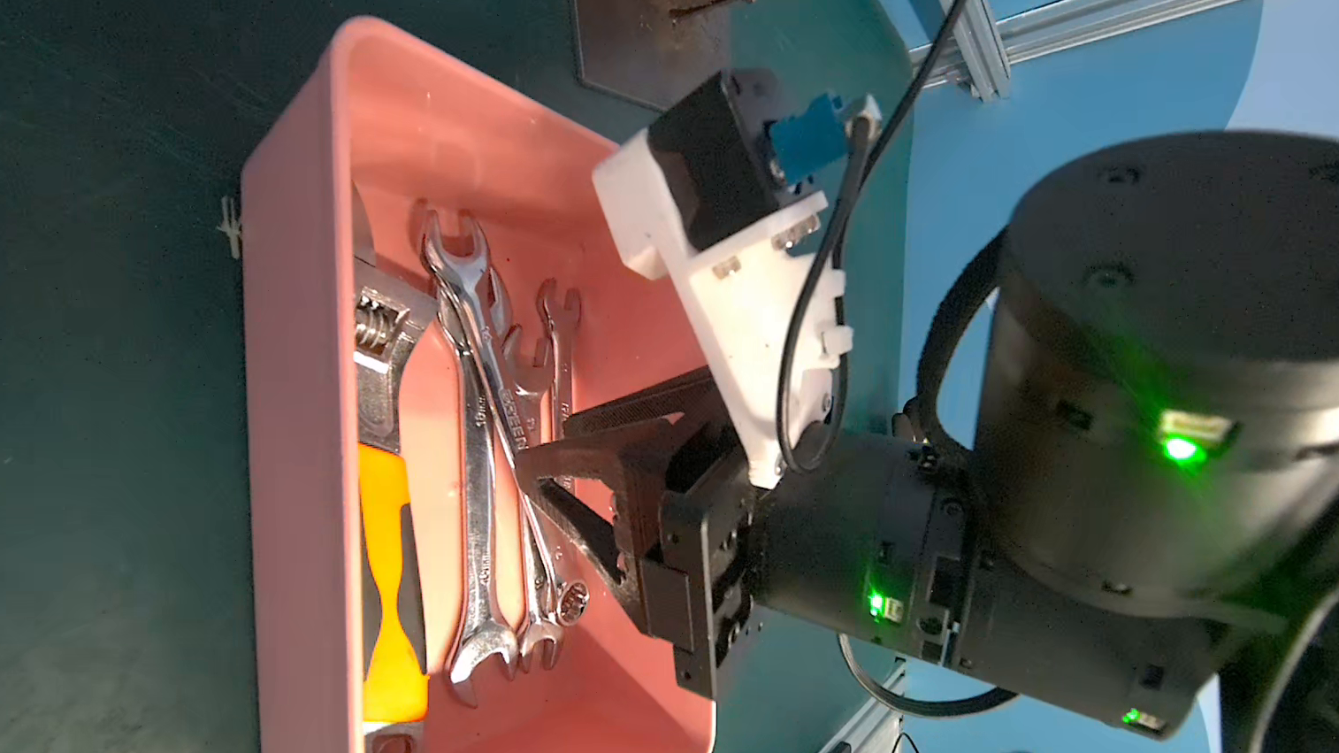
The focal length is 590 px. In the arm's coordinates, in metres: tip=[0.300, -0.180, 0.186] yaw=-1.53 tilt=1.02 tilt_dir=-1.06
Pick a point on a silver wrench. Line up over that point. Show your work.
Silver wrench: at (486, 638)
Going straight down, the gripper lands at: (271, 550)
Offset right in the image: about 0.075 m
Offset up in the image: about -0.053 m
Image right, in the arm's axes = (cos(yaw), sin(yaw)) = (cos(-1.53), sin(-1.53)) = (0.041, -0.999)
Image up, in the arm's axes = (-sin(yaw), cos(yaw)) = (0.999, 0.041)
Move = offset right * image right + offset up * image up = 0.075 * (0.041, -0.999) + (-0.053) * (0.999, 0.041) = (-0.050, -0.077) m
Target = tip + move = (0.300, -0.180) + (-0.050, -0.077) = (0.250, -0.257) m
Distance to move = sqrt((-0.050)^2 + (-0.077)^2) = 0.092 m
Lined up before moving (within 0.02 m)? 0.092 >= 0.02, so no
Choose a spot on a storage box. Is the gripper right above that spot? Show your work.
Storage box: at (581, 741)
Going straight down, the gripper lands at: (271, 550)
Offset right in the image: about 0.099 m
Offset up in the image: about -0.098 m
Image right, in the arm's axes = (cos(yaw), sin(yaw)) = (cos(-1.53), sin(-1.53)) = (0.041, -0.999)
Image up, in the arm's axes = (-sin(yaw), cos(yaw)) = (0.999, 0.041)
Move = offset right * image right + offset up * image up = 0.099 * (0.041, -0.999) + (-0.098) * (0.999, 0.041) = (-0.094, -0.103) m
Target = tip + move = (0.300, -0.180) + (-0.094, -0.103) = (0.206, -0.283) m
Distance to move = sqrt((-0.094)^2 + (-0.103)^2) = 0.139 m
Lined up (within 0.02 m)? 0.139 >= 0.02, so no
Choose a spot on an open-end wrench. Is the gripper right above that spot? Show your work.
Open-end wrench: at (569, 594)
Going straight down, the gripper lands at: (271, 550)
Offset right in the image: about 0.117 m
Offset up in the image: about -0.048 m
Image right, in the arm's axes = (cos(yaw), sin(yaw)) = (cos(-1.53), sin(-1.53)) = (0.041, -0.999)
Image up, in the arm's axes = (-sin(yaw), cos(yaw)) = (0.999, 0.041)
Move = offset right * image right + offset up * image up = 0.117 * (0.041, -0.999) + (-0.048) * (0.999, 0.041) = (-0.043, -0.119) m
Target = tip + move = (0.300, -0.180) + (-0.043, -0.119) = (0.257, -0.299) m
Distance to move = sqrt((-0.043)^2 + (-0.119)^2) = 0.127 m
Lined up (within 0.02 m)? 0.127 >= 0.02, so no
